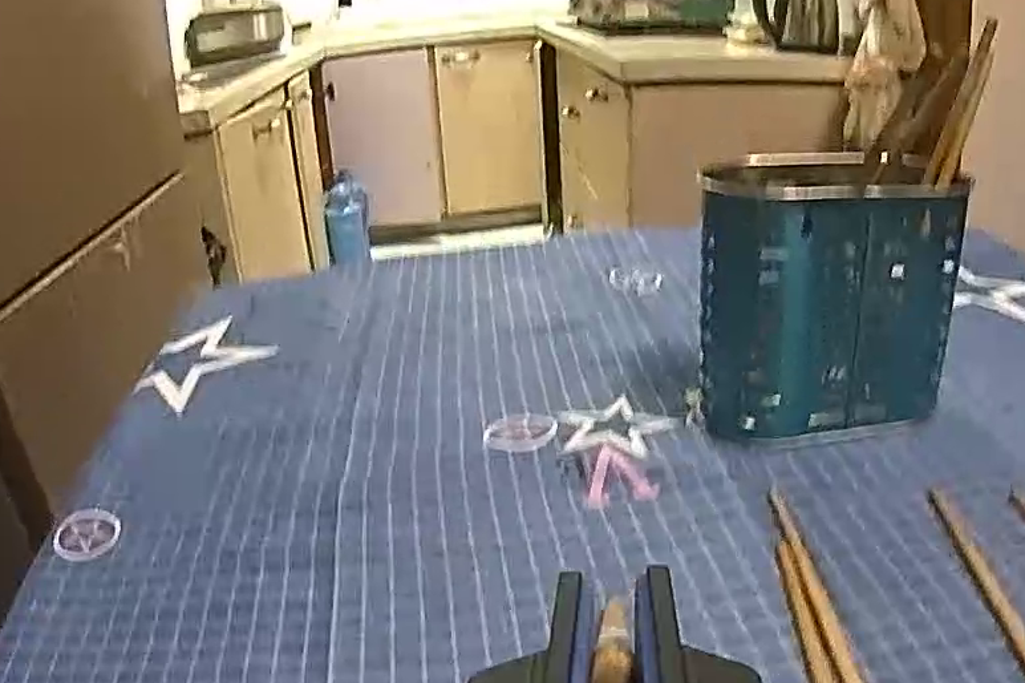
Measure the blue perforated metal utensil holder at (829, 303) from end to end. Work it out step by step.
Actual size ~ 16.1 cm
Edges: (826, 433), (836, 151)
Apparent size = sqrt((836 - 826)**2 + (433 - 151)**2) = 282 px
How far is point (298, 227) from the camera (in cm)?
207.2
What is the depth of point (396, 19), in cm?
291.9
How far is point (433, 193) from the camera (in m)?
2.930
